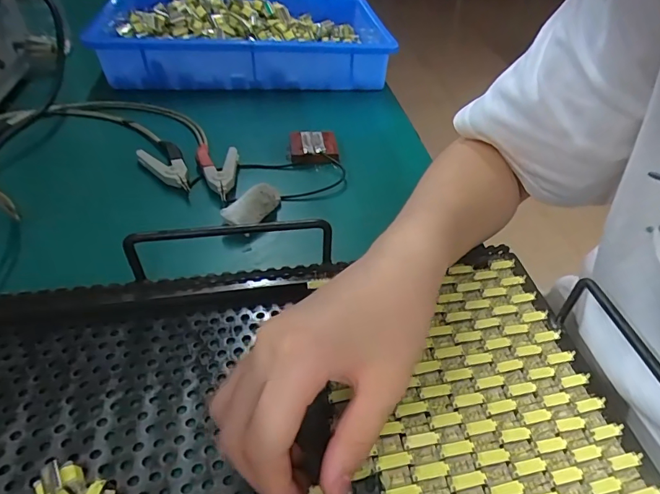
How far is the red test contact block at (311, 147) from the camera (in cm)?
46.9
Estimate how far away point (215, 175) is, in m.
0.410
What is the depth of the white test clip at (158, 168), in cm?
42.0
